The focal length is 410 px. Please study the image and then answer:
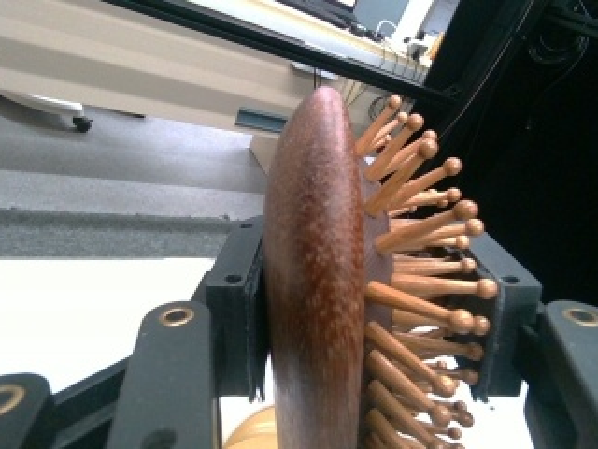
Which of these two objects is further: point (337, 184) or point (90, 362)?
point (90, 362)

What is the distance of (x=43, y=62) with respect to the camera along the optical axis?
1.06m

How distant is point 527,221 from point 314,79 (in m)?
0.83

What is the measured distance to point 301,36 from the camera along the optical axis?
1.23 metres

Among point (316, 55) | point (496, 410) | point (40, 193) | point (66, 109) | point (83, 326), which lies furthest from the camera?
point (66, 109)

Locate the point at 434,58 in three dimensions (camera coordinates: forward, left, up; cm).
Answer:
(119.6, -40.7, 49.7)

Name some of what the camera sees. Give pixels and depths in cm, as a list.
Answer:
- brush (327,281): 7.1 cm

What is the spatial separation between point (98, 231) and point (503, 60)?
130.5cm

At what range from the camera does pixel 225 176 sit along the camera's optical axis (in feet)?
5.75

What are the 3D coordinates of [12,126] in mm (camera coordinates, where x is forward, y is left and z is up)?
(1477, 1032, 354)

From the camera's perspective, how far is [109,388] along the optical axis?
0.233 feet

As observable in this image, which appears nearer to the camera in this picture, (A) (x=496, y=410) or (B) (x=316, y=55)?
(A) (x=496, y=410)

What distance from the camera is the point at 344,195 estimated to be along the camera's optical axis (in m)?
0.07

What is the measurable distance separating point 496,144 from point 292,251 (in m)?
1.43

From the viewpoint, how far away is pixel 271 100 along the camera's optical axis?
136.5 centimetres

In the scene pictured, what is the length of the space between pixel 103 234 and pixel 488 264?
1310 millimetres

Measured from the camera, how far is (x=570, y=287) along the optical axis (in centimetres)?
113.7

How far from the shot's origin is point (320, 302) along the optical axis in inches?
2.78
